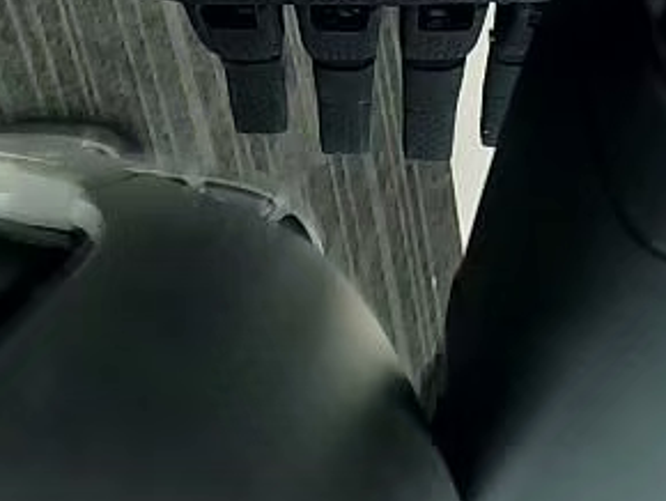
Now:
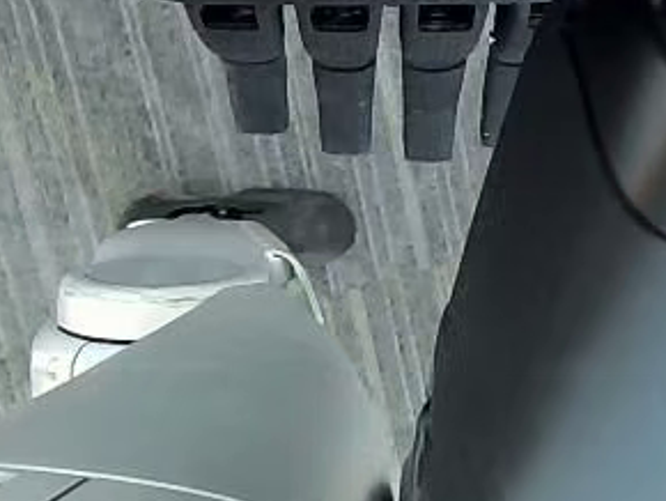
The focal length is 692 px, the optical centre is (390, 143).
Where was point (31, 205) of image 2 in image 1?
out of view
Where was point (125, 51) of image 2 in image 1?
out of view
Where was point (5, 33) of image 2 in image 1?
out of view
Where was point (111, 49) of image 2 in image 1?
out of view
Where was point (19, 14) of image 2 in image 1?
out of view
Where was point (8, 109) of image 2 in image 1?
out of view
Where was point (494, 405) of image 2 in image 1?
on the gripper
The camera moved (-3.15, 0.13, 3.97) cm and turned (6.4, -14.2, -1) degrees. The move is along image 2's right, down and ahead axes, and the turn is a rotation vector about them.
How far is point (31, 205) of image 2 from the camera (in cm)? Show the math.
Match in image 1: out of view, so can't triangulate
Depth by eye ≈ 54.0 cm
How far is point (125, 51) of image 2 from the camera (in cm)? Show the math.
Match in image 1: out of view, so can't triangulate
Depth by eye ≈ 54.5 cm
